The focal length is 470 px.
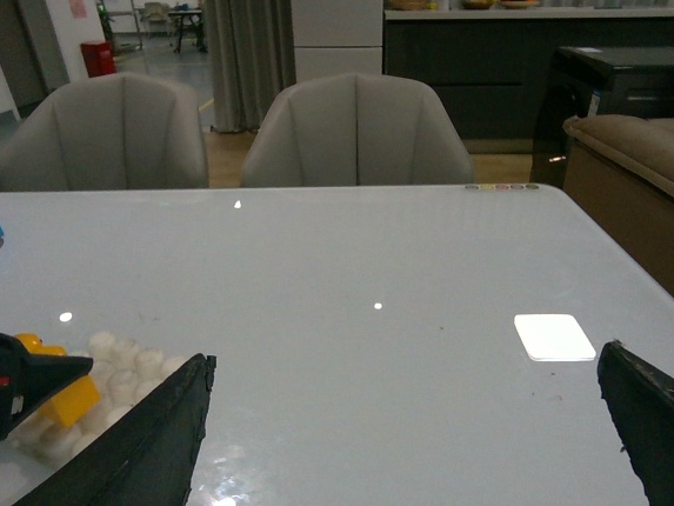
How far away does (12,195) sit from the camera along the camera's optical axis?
0.902 metres

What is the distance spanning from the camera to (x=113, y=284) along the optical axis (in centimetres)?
62.5

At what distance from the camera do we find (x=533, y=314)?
1.787 feet

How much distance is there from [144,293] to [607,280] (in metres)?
0.601

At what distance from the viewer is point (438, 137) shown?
92.5 cm

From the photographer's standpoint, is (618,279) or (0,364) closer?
(0,364)

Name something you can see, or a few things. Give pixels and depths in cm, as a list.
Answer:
- yellow block (71, 398): 36.5 cm

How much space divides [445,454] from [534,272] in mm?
326

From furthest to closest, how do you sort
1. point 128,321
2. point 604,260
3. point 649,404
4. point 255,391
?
1. point 604,260
2. point 128,321
3. point 255,391
4. point 649,404

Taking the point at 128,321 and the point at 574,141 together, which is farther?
the point at 574,141

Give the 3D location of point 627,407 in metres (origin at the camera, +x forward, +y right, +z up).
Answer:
(0.088, 0.056, -0.030)

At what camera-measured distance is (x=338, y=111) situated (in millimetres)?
962

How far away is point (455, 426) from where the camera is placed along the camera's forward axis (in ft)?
1.347

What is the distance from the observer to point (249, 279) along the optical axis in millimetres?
628

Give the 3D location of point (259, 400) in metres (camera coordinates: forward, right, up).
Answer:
(0.441, -0.073, -0.139)

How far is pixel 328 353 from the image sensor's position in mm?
497

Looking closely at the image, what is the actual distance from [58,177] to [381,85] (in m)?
0.724

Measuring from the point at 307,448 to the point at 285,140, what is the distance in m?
0.694
